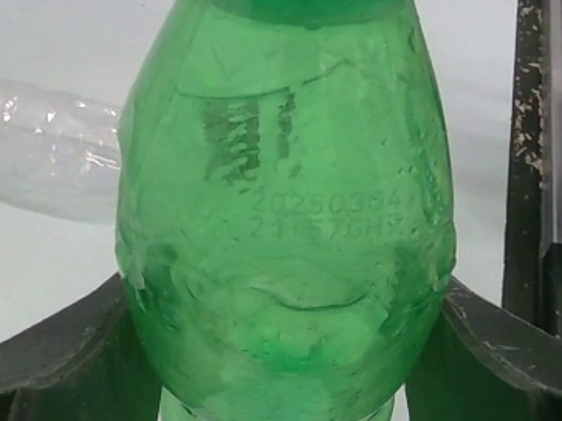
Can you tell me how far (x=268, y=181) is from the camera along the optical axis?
0.270 feet

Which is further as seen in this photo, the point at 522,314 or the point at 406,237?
the point at 522,314

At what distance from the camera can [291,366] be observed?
0.318 ft

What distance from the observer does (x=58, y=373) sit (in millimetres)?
76

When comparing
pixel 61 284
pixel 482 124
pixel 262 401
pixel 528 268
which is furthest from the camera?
pixel 482 124

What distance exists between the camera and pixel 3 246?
383mm

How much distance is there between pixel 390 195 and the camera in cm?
8.7

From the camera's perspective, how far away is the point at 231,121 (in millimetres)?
80

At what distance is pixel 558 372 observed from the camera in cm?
7.4

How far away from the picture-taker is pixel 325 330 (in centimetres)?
9.4

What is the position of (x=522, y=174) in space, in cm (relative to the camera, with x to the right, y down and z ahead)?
(18.6, -2.8, 46.0)

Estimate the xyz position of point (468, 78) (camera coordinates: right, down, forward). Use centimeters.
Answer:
(16.1, -11.3, 51.0)

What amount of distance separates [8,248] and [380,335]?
0.340 metres

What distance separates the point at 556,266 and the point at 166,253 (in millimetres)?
360

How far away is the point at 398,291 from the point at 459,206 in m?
0.344

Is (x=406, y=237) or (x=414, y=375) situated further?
(x=414, y=375)

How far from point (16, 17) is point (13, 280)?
0.903ft

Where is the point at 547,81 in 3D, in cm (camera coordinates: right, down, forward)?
(23.4, -11.4, 52.1)

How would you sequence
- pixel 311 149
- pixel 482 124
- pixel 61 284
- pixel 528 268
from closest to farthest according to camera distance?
1. pixel 311 149
2. pixel 61 284
3. pixel 528 268
4. pixel 482 124

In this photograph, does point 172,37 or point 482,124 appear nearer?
point 172,37

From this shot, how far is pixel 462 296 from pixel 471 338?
2.1 cm

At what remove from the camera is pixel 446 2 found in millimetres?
579

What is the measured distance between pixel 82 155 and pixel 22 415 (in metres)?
0.391
